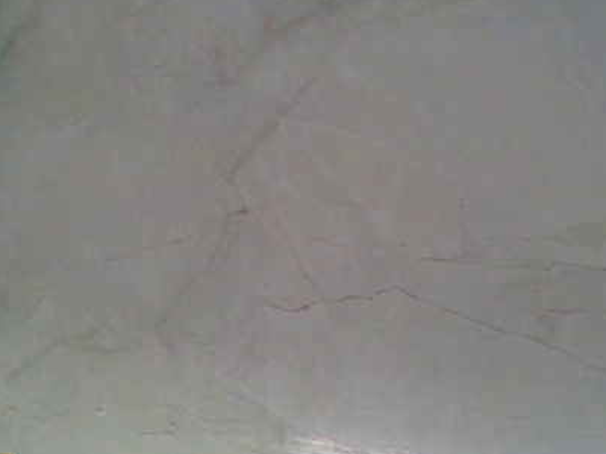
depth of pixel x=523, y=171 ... 21.6cm.
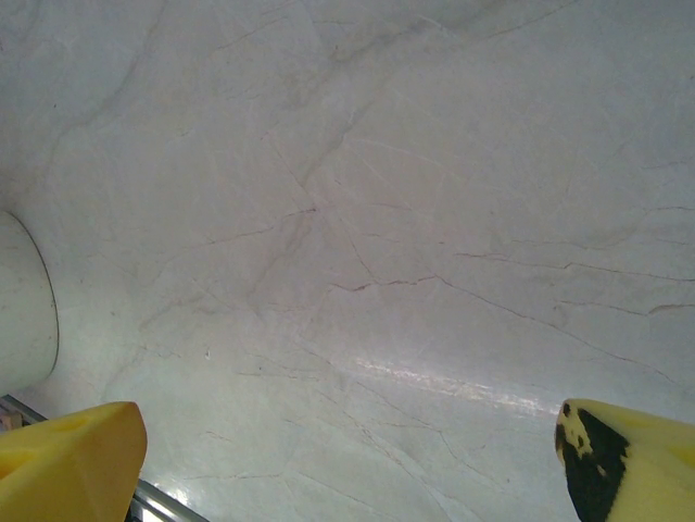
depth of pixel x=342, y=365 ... 26.1cm.
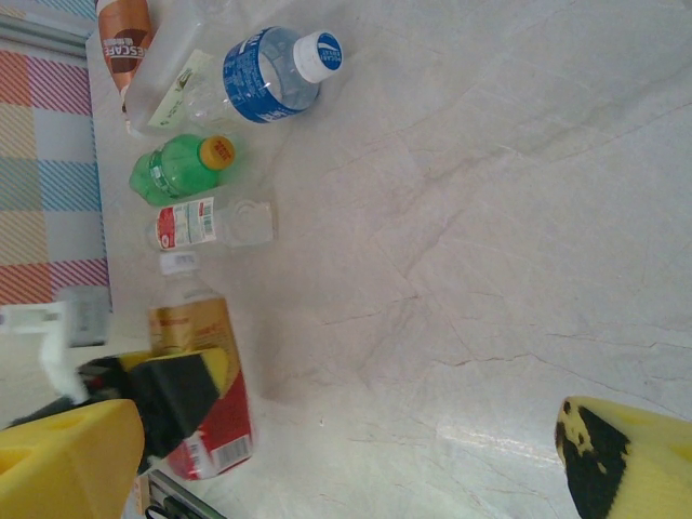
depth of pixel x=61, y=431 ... 7.5cm.
